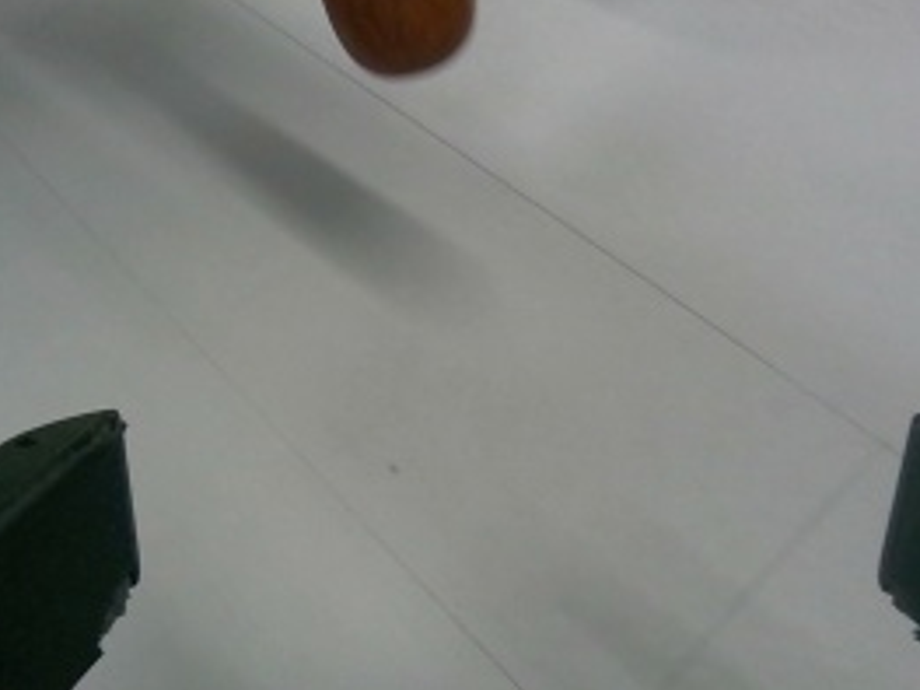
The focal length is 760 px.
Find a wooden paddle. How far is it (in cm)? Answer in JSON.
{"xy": [397, 19], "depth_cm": 14.5}
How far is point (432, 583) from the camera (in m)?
0.170
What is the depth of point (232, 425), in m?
0.196
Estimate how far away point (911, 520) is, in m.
0.088
